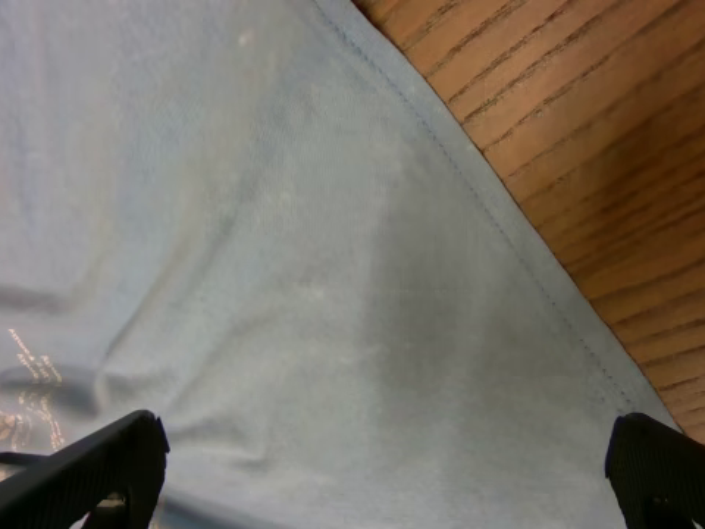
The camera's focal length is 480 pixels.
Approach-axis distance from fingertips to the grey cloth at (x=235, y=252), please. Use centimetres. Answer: For the fingertips to be even with the grey cloth at (x=235, y=252), the arm must advance 10.9 cm.
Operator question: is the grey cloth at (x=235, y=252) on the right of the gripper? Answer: No.
